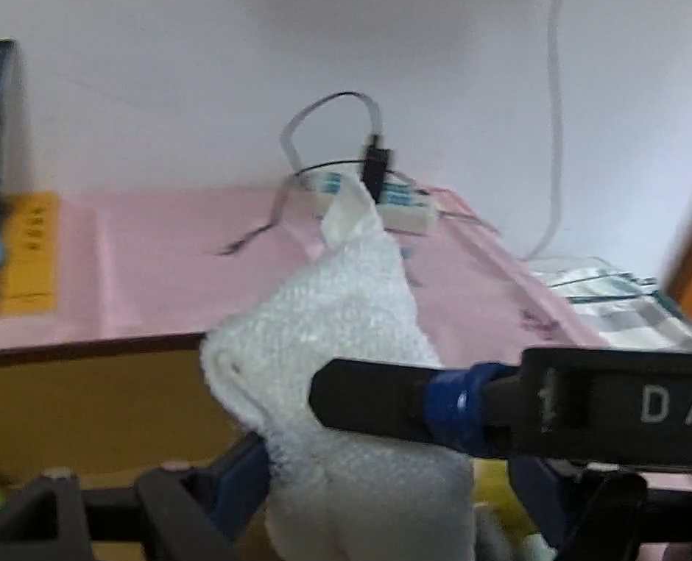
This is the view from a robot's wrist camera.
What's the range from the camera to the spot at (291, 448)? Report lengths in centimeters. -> It's 14.0 centimeters away.
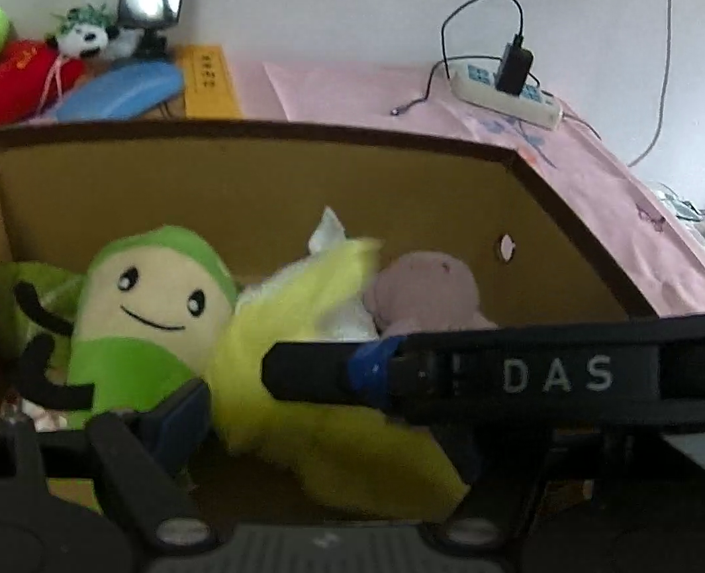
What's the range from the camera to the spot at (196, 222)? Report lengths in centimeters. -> It's 26.8 centimeters away.
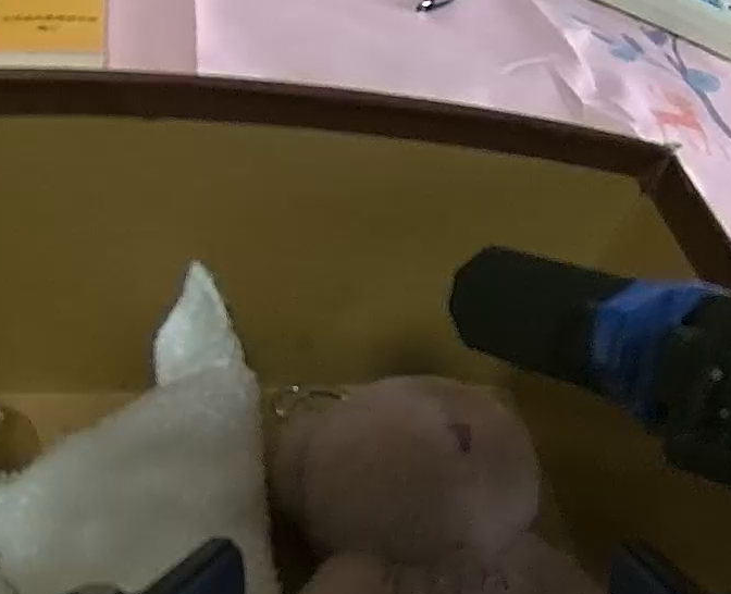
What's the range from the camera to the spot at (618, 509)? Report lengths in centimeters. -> It's 22.0 centimeters away.
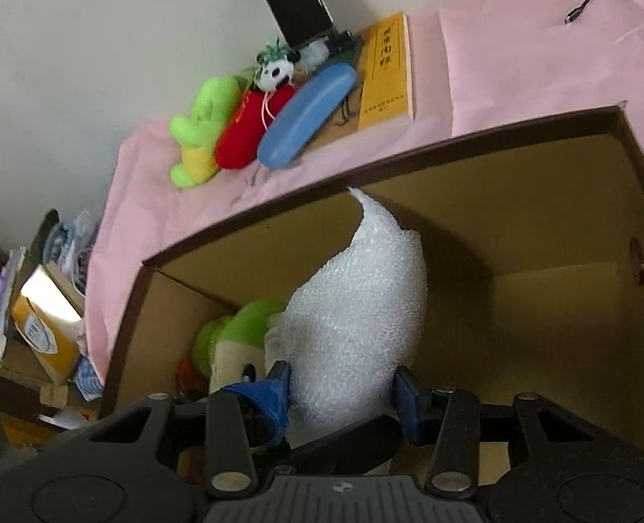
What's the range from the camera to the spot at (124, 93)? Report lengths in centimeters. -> It's 60.0 centimeters away.
